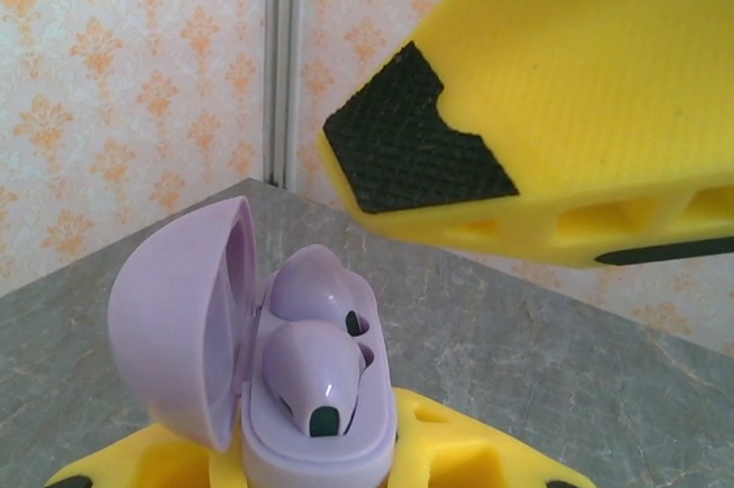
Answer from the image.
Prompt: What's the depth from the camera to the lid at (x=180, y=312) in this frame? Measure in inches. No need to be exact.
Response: The depth is 2 inches.

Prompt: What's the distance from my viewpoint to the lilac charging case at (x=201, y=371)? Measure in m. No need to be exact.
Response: Its depth is about 0.06 metres.

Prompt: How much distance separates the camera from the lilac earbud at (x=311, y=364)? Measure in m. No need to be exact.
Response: Approximately 0.06 metres.

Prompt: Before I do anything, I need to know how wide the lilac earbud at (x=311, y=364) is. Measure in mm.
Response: About 12 millimetres across.

